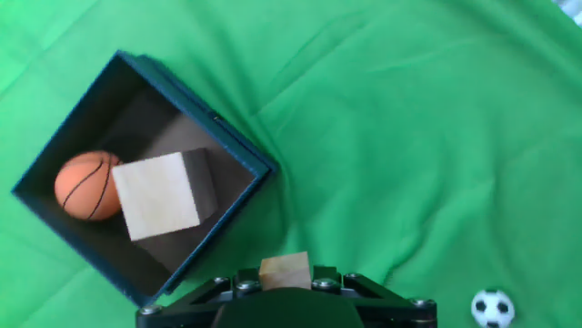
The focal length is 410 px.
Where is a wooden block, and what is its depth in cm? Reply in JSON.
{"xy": [165, 187], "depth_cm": 32.9}
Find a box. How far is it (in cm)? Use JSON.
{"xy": [140, 117], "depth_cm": 38.6}
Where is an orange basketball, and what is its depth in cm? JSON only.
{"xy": [85, 192], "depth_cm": 33.8}
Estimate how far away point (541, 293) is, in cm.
38.0
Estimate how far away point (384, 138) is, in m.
0.377
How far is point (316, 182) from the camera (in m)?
0.385
